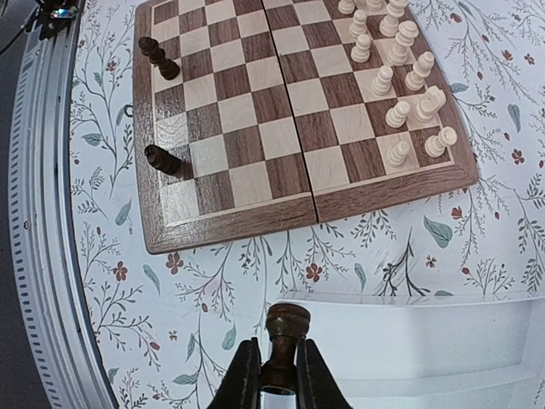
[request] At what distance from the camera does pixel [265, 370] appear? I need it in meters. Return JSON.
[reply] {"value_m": 0.072}
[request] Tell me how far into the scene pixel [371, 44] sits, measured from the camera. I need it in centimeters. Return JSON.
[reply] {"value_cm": 22.2}
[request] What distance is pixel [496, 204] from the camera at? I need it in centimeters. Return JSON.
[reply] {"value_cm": 21.6}
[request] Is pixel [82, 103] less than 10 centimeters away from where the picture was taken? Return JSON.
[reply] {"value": false}
